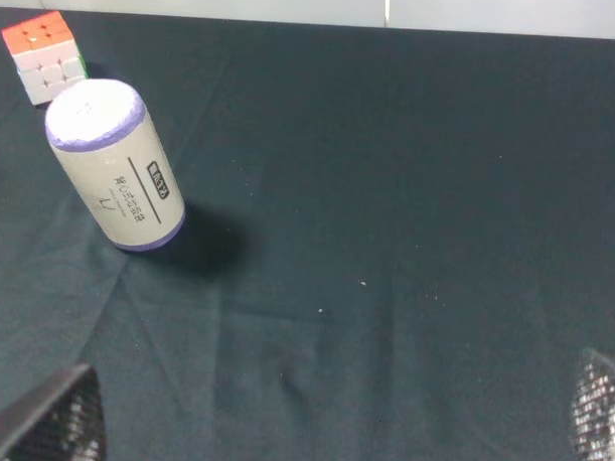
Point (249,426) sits 15.1 inches from the camera.
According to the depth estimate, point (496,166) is 20.3 inches from the camera.
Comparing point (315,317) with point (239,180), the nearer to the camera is point (315,317).
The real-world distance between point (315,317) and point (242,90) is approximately 10.9 inches.
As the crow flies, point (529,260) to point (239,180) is 9.5 inches.
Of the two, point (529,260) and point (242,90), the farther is point (242,90).
